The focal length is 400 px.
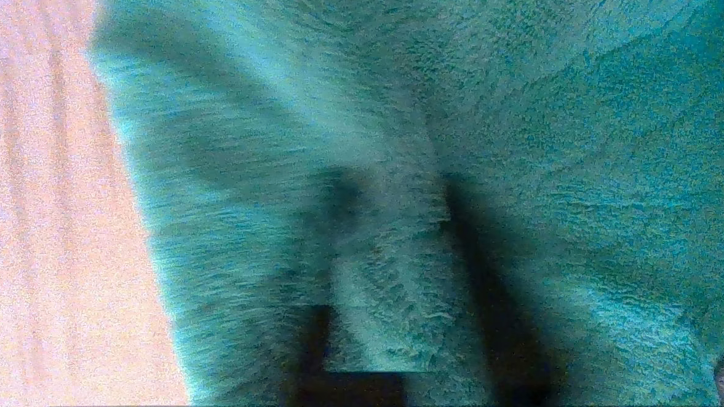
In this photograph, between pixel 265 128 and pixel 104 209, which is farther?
pixel 104 209

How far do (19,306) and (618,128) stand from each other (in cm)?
21.7

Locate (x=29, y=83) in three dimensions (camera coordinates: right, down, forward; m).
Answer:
(-0.118, -0.043, 0.141)

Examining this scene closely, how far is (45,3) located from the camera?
0.447ft

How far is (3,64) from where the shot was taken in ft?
0.462

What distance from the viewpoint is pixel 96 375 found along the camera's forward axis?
164 millimetres

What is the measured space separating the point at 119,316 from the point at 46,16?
11.1 centimetres

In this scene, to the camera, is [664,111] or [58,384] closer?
[664,111]

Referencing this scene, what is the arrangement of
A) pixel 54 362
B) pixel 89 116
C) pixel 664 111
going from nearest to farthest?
pixel 664 111 < pixel 89 116 < pixel 54 362

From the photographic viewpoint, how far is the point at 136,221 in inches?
5.66

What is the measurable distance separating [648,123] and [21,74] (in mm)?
200

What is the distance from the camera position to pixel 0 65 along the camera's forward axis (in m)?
0.141

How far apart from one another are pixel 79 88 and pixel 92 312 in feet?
0.278

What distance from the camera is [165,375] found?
0.516ft

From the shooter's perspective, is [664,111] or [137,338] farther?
[137,338]

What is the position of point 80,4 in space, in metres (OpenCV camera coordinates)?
(-0.096, -0.068, 0.135)

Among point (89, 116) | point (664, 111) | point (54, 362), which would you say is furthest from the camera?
point (54, 362)

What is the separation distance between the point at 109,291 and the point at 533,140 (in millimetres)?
157

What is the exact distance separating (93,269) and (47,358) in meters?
0.051

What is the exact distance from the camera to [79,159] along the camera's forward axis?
14.3 centimetres

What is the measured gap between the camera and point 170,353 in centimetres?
15.4

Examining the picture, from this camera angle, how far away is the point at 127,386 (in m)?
0.162

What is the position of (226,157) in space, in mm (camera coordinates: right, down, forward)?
(-35, -12, 103)
